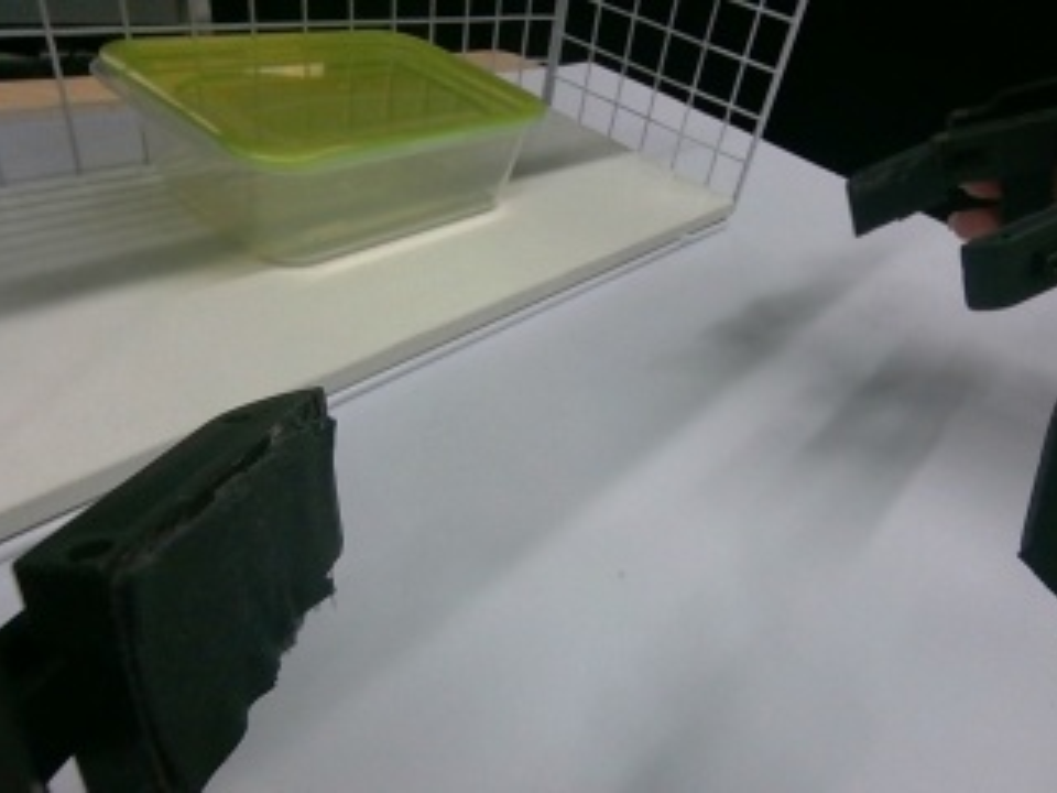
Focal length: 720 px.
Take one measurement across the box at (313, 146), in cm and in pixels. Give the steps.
Actual size ≈ 15.0 cm
Edge pixels: (149, 152), (519, 139)
Size in pixels = √((519 − 149)² + (152 − 139)²) = 370 px
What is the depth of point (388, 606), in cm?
18.8
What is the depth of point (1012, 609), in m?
0.242
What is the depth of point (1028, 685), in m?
0.219
